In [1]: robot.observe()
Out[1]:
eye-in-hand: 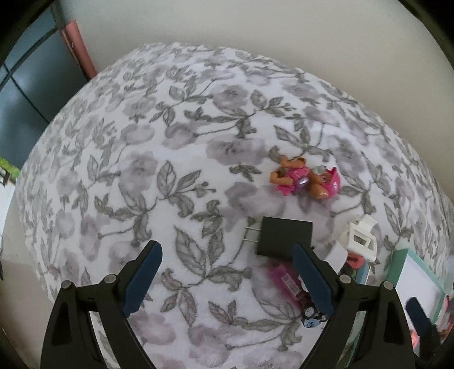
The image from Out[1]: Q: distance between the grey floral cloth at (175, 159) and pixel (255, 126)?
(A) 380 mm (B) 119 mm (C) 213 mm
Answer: (B) 119 mm
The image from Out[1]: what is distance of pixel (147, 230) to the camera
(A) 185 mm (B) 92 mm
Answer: (A) 185 mm
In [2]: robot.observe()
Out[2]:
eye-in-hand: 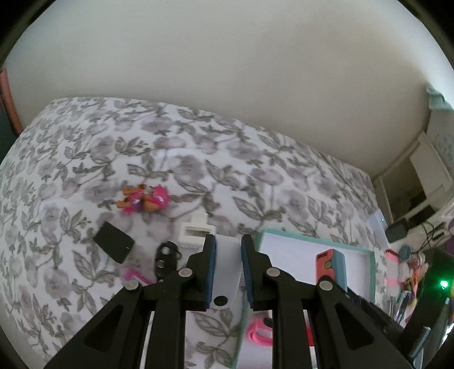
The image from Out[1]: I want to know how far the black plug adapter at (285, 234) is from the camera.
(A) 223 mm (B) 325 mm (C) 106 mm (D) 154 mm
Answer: (D) 154 mm
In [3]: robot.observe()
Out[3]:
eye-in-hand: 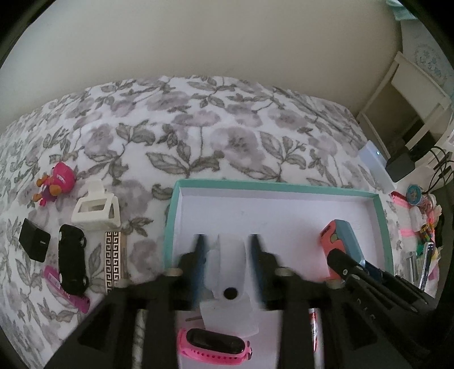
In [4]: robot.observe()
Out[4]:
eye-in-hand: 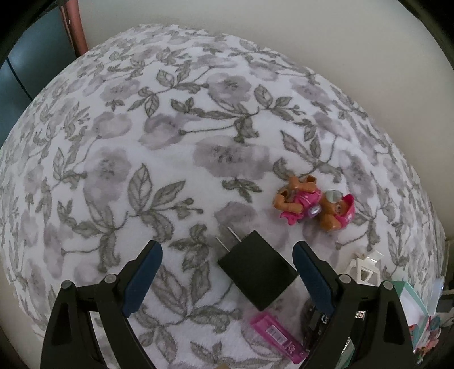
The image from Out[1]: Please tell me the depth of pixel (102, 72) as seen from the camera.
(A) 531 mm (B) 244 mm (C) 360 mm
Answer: (C) 360 mm
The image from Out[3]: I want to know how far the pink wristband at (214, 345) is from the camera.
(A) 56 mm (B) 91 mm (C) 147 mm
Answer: (B) 91 mm
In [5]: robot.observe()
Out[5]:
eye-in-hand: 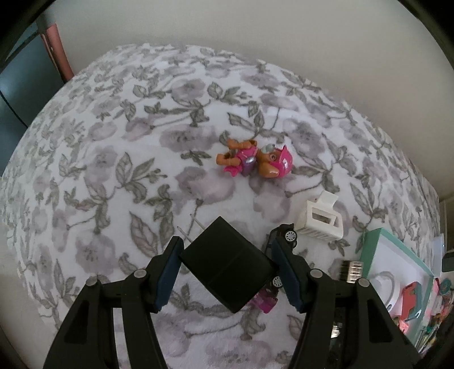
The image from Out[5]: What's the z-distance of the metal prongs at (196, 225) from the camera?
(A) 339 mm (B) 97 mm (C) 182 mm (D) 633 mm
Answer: (C) 182 mm
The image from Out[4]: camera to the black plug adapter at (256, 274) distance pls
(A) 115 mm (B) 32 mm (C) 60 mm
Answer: (A) 115 mm
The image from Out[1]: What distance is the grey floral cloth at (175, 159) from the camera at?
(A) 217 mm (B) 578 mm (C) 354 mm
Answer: (A) 217 mm
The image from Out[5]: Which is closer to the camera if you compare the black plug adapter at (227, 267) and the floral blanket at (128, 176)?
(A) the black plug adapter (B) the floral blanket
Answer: (A) the black plug adapter
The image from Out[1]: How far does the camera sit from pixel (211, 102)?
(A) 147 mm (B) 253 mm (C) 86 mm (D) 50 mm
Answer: (B) 253 mm
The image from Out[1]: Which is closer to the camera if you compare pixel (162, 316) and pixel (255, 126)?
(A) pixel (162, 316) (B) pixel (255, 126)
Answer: (A) pixel (162, 316)
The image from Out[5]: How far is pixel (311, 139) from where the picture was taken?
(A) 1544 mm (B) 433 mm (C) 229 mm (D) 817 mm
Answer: (C) 229 mm
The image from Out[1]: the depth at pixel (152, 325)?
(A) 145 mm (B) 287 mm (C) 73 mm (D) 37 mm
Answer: (A) 145 mm
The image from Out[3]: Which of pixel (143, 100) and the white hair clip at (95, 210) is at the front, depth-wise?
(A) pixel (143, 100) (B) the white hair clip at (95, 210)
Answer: (B) the white hair clip at (95, 210)
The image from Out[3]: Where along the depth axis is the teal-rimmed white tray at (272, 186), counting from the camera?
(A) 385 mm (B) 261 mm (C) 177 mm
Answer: (C) 177 mm
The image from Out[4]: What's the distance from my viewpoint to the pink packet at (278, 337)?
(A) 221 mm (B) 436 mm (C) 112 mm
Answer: (C) 112 mm
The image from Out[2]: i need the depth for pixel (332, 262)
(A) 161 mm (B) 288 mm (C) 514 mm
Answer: (A) 161 mm
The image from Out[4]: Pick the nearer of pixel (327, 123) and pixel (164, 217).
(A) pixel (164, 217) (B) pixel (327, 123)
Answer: (A) pixel (164, 217)
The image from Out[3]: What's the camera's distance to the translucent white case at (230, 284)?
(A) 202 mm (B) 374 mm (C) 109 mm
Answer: (C) 109 mm
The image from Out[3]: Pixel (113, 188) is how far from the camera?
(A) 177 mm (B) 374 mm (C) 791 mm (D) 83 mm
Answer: (A) 177 mm
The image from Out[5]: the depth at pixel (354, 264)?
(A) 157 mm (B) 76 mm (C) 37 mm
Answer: (A) 157 mm
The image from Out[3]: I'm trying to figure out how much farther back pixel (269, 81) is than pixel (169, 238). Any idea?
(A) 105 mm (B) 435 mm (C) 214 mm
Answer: (C) 214 mm
